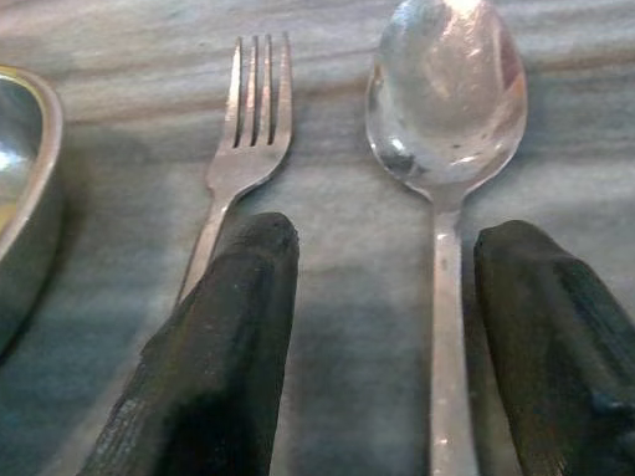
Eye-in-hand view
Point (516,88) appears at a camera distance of 12.4cm.
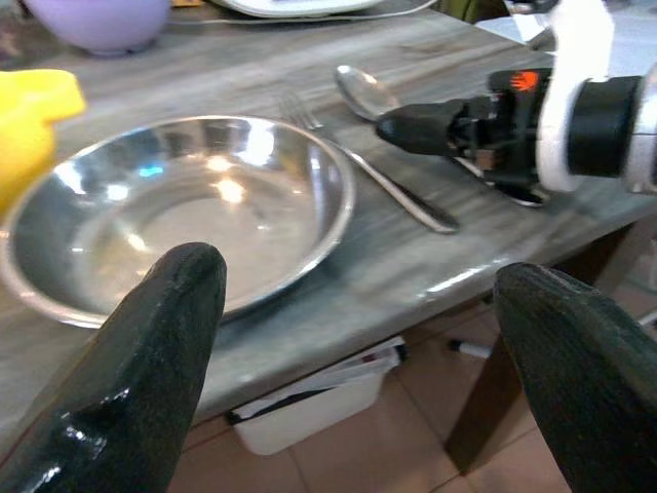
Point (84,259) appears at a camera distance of 20.2cm.
